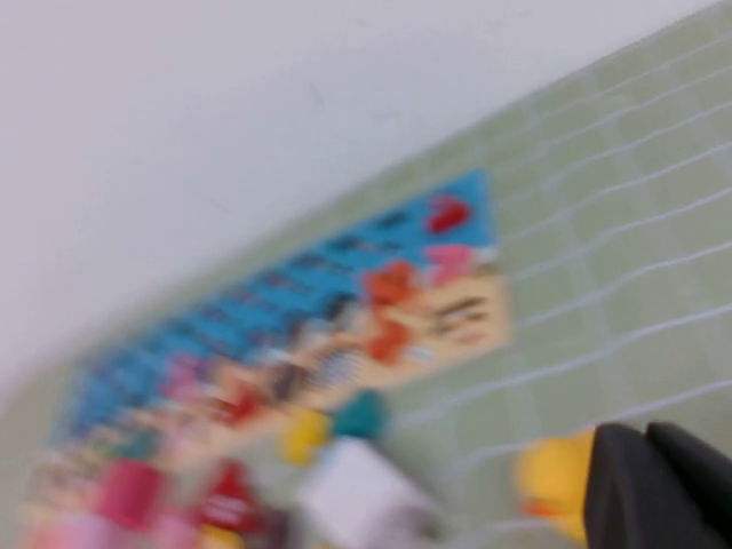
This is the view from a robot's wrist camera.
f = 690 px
Input: Compute the depth of the yellow duck @ [554, 475] in camera coordinates.
Output: 27.7 cm.
Input: What is the distance between the camera and the surface at [729, 494]?
Output: 8.8 cm.
Input: the surface at [515, 72] or the surface at [506, 391] nearer to camera
Output: The surface at [506, 391].
